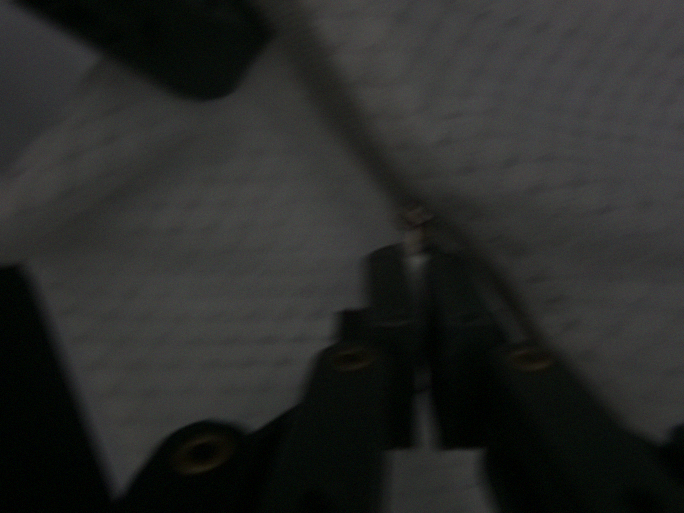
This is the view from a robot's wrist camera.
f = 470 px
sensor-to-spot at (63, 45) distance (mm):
187
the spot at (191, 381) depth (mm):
123
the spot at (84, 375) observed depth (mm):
124
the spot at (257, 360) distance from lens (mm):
124
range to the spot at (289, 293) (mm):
126
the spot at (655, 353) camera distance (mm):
123
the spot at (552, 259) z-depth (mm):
121
